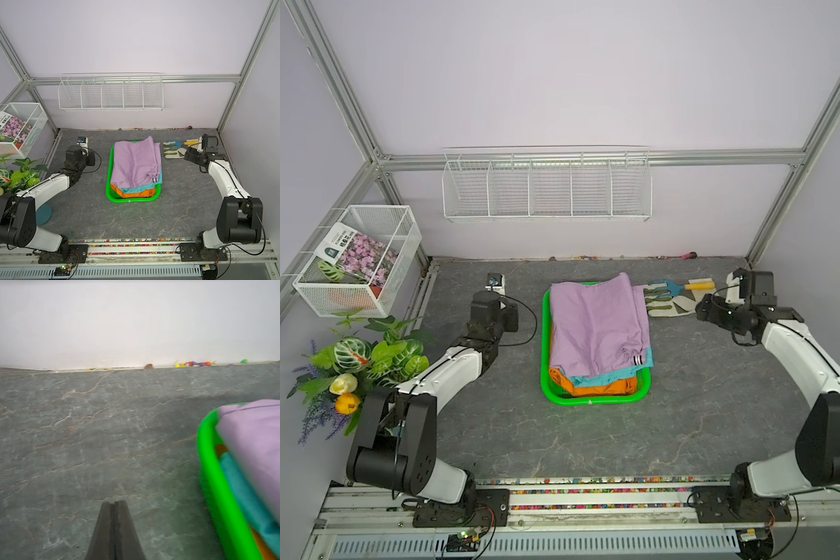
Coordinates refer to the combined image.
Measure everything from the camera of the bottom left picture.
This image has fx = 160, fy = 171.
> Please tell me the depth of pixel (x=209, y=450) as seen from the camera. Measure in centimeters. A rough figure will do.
19 cm
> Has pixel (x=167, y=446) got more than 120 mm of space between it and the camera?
yes
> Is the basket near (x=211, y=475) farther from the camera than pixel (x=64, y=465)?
no
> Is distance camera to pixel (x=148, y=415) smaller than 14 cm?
no
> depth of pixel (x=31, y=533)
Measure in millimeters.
190 mm
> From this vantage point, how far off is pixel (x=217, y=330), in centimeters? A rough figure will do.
41 cm
